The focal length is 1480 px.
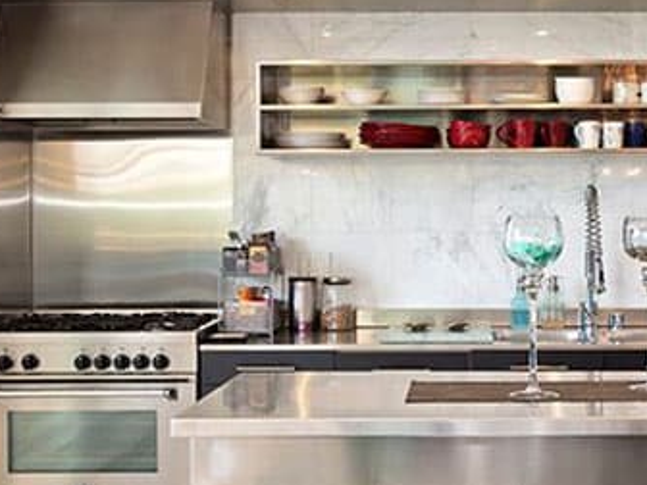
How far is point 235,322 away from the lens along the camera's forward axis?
220 inches

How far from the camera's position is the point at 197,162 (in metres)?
6.12

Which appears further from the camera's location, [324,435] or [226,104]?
[226,104]

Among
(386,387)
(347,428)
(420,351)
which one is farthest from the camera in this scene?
(420,351)

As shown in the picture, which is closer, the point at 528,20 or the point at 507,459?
the point at 507,459

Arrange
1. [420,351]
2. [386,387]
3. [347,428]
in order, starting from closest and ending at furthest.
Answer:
[347,428] → [386,387] → [420,351]

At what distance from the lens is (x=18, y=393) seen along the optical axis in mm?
5306

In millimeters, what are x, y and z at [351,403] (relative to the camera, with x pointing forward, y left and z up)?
(2969, -56, -322)

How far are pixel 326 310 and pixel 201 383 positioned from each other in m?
0.78

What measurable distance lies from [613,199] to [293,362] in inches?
60.7

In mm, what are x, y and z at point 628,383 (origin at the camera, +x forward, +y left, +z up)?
(3243, -679, -315)

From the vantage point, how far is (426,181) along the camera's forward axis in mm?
6007

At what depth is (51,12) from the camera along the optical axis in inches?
228

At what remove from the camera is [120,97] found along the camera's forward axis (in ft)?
18.3

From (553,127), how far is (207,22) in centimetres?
137

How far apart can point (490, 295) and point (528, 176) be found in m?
0.51

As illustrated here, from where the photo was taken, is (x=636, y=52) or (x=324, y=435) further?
(x=636, y=52)

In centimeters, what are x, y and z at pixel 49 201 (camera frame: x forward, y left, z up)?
(618, 109, 16)

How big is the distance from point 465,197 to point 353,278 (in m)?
0.56

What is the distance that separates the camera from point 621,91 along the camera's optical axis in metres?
5.69

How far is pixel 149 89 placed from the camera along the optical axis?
5552 mm

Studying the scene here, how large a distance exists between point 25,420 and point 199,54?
1463 millimetres

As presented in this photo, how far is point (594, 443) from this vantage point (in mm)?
2769
